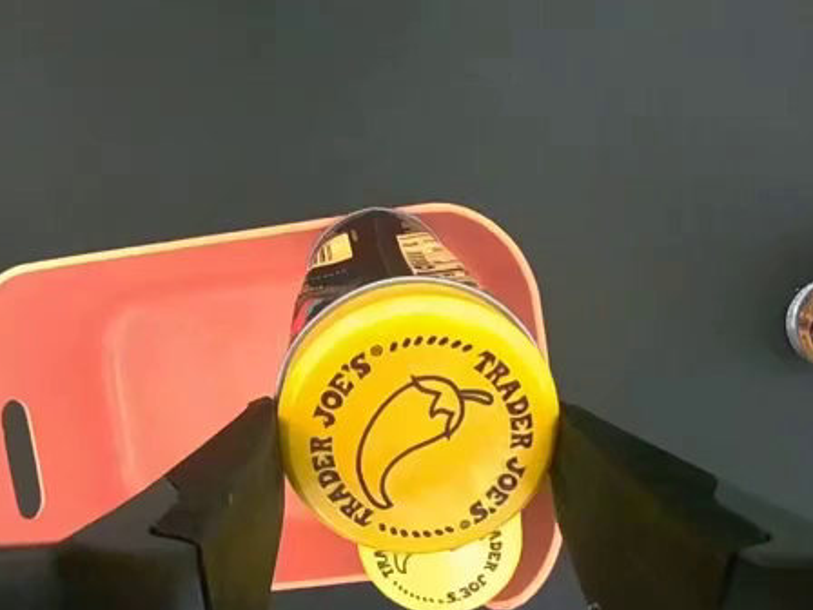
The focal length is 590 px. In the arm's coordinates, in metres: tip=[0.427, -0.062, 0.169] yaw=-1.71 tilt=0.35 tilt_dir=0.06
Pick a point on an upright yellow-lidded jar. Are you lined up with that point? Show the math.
Upright yellow-lidded jar: pixel (418, 436)
Spot straight below the gripper: (421, 428)
Error right in the image ≈ -0.001 m
Error up in the image ≈ 0.002 m
Image right, in the arm's axes = (cos(yaw), sin(yaw)) = (cos(-1.71), sin(-1.71)) = (-0.139, -0.990)
Image up, in the arm's axes = (-sin(yaw), cos(yaw)) = (0.990, -0.139)
Move = error right × image right + error up × image up = -0.001 × (-0.139, -0.990) + 0.002 × (0.990, -0.139) = (0.002, 0.001) m
Goal = tip + move = (0.427, -0.062) + (0.002, 0.001) = (0.429, -0.061) m
Length of the move = √(0.002² + 0.001²) = 0.002 m
Lined up (within 0.02 m)? 0.002 < 0.02, so yes
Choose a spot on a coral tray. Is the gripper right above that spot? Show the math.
Coral tray: pixel (146, 365)
Spot straight below the gripper: (421, 428)
Error right in the image ≈ -0.128 m
Error up in the image ≈ -0.003 m
Image right, in the arm's axes = (cos(yaw), sin(yaw)) = (cos(-1.71), sin(-1.71)) = (-0.139, -0.990)
Image up, in the arm's axes = (-sin(yaw), cos(yaw)) = (0.990, -0.139)
Move = error right × image right + error up × image up = -0.128 × (-0.139, -0.990) + (-0.003) × (0.990, -0.139) = (0.015, 0.127) m
Goal = tip + move = (0.427, -0.062) + (0.015, 0.127) = (0.442, 0.065) m
Length of the move = √(0.015² + 0.127²) = 0.128 m
Lined up (within 0.02 m)? 0.128 ≥ 0.02, so no
